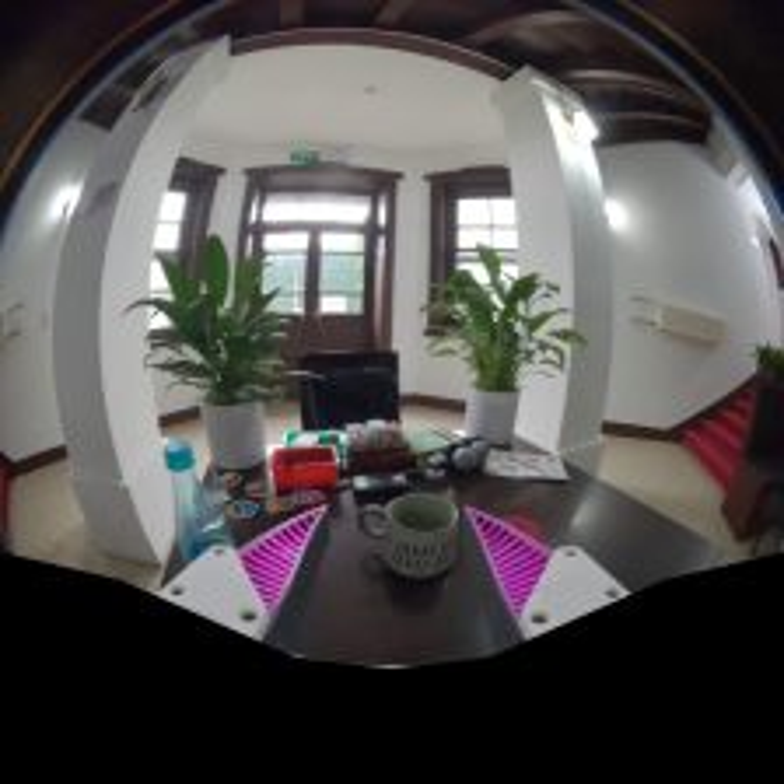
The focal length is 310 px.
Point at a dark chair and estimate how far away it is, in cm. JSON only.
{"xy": [348, 386], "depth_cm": 117.8}
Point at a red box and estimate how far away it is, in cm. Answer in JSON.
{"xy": [306, 467], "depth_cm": 57.6}
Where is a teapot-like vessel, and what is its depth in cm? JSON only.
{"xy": [376, 446], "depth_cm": 72.1}
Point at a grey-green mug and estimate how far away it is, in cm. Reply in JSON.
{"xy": [418, 533], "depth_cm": 33.9}
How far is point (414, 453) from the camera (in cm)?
70.4
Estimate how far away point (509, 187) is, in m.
2.824
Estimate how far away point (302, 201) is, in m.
3.239
